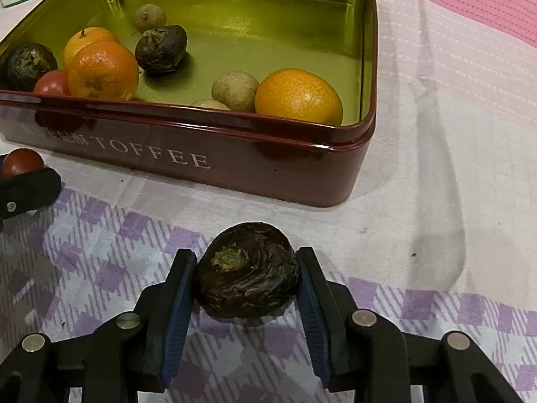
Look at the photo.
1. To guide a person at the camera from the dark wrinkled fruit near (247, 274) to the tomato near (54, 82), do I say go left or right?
left
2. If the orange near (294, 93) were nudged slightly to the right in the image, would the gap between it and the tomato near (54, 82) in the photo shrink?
no
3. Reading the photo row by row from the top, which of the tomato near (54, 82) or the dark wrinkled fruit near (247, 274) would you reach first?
the tomato
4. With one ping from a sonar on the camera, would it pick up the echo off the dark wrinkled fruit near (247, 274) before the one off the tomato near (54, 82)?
yes
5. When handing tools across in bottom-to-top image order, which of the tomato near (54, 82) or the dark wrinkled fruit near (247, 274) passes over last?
the tomato
